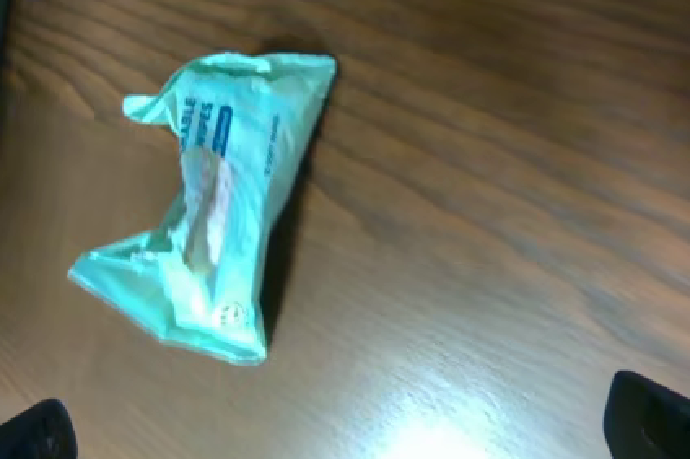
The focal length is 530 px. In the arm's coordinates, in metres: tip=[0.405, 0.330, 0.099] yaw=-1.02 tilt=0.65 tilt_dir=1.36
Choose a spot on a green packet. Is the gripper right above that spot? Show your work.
Green packet: pixel (178, 275)
Where the gripper would land: (466, 340)
Gap right in the picture: about -0.095 m
Gap up in the picture: about 0.022 m
Picture right, in the arm's axes = (cos(yaw), sin(yaw)) = (cos(-1.02), sin(-1.02)) = (0.523, -0.852)
Picture up, in the arm's axes = (-sin(yaw), cos(yaw)) = (0.852, 0.523)
Move = gap right * picture right + gap up * picture up = -0.095 * (0.523, -0.852) + 0.022 * (0.852, 0.523) = (-0.031, 0.092) m
Target = tip + move = (0.405, 0.330) + (-0.031, 0.092) = (0.374, 0.422) m
Length of the move = sqrt((-0.031)^2 + 0.092^2) = 0.097 m
Lined up (within 0.02 m)? 0.097 >= 0.02, so no
